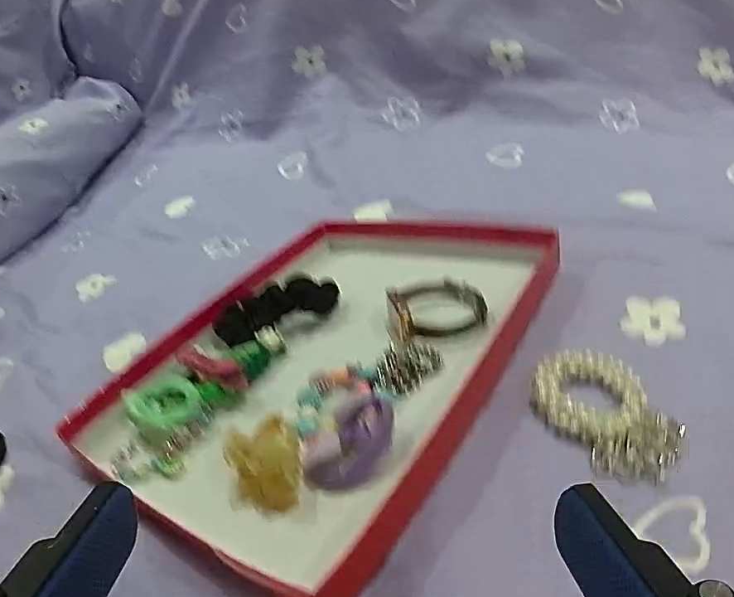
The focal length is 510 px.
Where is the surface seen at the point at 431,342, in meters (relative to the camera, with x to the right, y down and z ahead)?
(0.038, 0.026, 0.302)

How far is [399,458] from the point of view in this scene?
22.7 cm

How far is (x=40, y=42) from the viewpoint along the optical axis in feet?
2.424

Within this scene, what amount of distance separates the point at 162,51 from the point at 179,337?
0.577 metres

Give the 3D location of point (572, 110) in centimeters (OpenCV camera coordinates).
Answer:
(22.2, -20.6, 49.6)

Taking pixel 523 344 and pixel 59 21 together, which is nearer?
pixel 523 344

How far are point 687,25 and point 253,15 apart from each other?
1.761ft

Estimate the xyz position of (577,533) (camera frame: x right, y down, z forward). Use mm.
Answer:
(46, 49, 95)

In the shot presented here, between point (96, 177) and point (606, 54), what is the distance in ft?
2.436

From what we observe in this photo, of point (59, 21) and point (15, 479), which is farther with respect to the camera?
point (59, 21)

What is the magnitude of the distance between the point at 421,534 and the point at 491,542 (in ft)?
0.094

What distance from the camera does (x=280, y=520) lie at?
0.209 metres

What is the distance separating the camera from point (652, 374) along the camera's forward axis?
0.801 feet

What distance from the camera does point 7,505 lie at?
236 millimetres

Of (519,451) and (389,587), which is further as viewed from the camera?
(519,451)

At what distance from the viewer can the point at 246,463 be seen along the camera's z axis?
0.705 feet

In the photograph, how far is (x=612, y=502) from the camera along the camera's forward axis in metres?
0.185

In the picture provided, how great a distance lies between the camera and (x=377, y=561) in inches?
6.72

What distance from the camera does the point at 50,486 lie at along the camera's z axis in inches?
9.70

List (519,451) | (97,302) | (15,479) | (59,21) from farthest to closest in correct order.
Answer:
(59,21), (97,302), (15,479), (519,451)

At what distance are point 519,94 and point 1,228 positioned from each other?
0.680m

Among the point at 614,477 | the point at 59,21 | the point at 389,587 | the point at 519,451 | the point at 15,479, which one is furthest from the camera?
the point at 59,21

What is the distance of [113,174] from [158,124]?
0.107 metres
